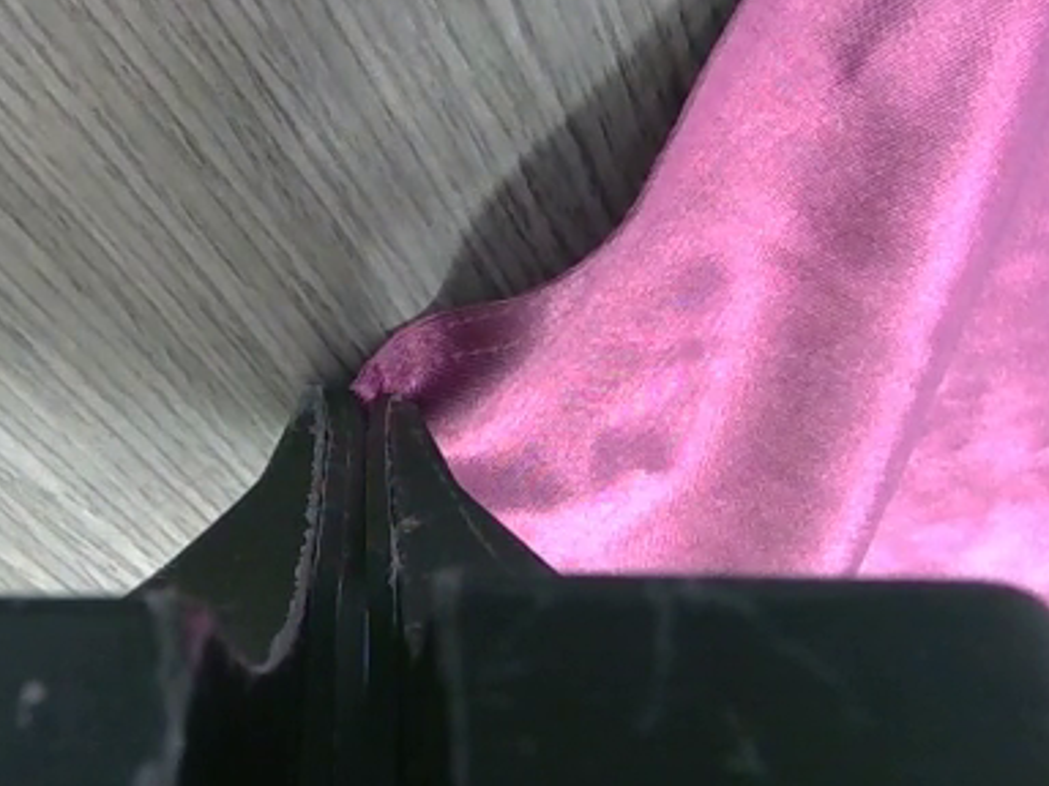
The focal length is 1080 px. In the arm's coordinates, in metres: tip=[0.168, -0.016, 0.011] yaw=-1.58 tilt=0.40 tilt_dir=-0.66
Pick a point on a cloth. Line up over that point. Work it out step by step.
Cloth: pixel (913, 317)
Going straight down, the gripper lands at: (355, 406)
Error right in the picture ≈ 0.080 m
Error up in the picture ≈ 0.011 m
Picture right, in the arm's axes = (cos(yaw), sin(yaw)) = (cos(-1.58), sin(-1.58)) = (-0.009, -1.000)
Picture up, in the arm's axes = (-sin(yaw), cos(yaw)) = (1.000, -0.009)
Move = error right × picture right + error up × picture up = 0.080 × (-0.009, -1.000) + 0.011 × (1.000, -0.009) = (0.010, -0.080) m
Goal = tip + move = (0.168, -0.016) + (0.010, -0.080) = (0.178, -0.096) m
Length of the move = √(0.010² + (-0.080)²) = 0.081 m
Lined up already (within 0.02 m)? 0.081 ≥ 0.02, so no
